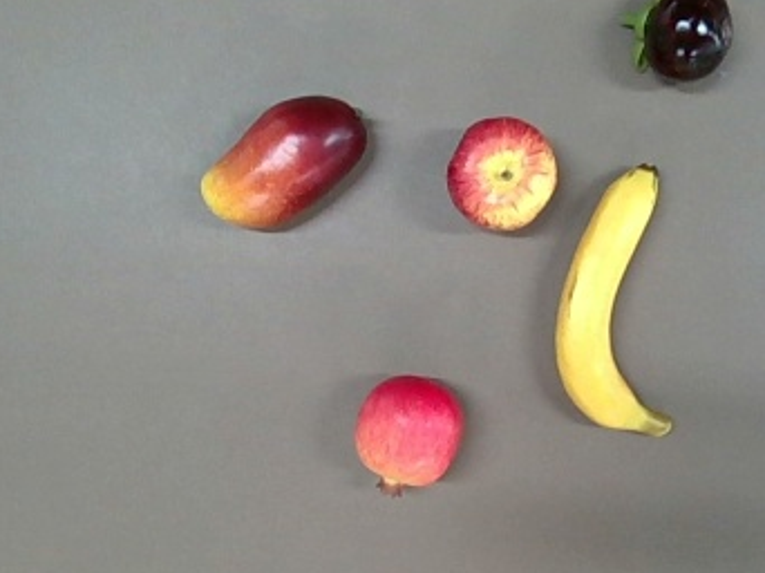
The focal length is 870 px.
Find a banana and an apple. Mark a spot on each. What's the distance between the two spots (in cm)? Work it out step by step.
Banana: pixel (598, 388), depth ~ 61.1 cm
Apple: pixel (504, 160), depth ~ 56.1 cm
Difference in the image plane ~ 16.3 cm
Depth difference = 61.1 - 56.1 = 5.0 cm
Distance = sqrt(difference in the image plane**2 + depth difference**2) = sqrt(16.3**2 + 5.0**2) = 17.0 cm
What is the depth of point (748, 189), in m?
0.618
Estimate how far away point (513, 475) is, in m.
0.664
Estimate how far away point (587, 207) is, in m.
0.627
